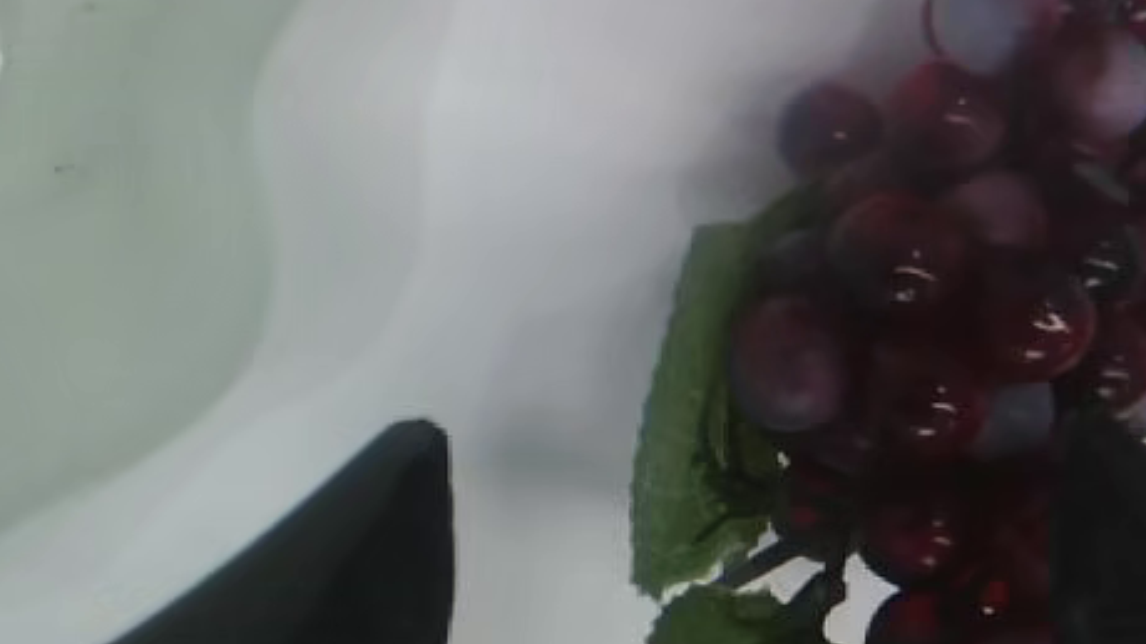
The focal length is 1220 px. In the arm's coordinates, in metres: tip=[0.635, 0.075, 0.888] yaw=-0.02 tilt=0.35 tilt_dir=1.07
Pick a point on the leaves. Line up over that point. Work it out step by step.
Leaves: at (704, 498)
Spot straight below the gripper: (685, 382)
Gap right in the image ≈ 0.004 m
Gap up in the image ≈ -0.019 m
Image right, in the arm's axes = (cos(yaw), sin(yaw)) = (cos(-0.02), sin(-0.02)) = (1.000, -0.020)
Image up, in the arm's axes = (-sin(yaw), cos(yaw)) = (0.020, 1.000)
Move = gap right × image right + gap up × image up = 0.004 × (1.000, -0.020) + (-0.019) × (0.020, 1.000) = (0.004, -0.019) m
New position = tip + move = (0.635, 0.075) + (0.004, -0.019) = (0.639, 0.056) m
Distance to move = √(0.004² + (-0.019)²) = 0.019 m
Lined up before moving (within 0.02 m)? 0.019 < 0.02, so yes
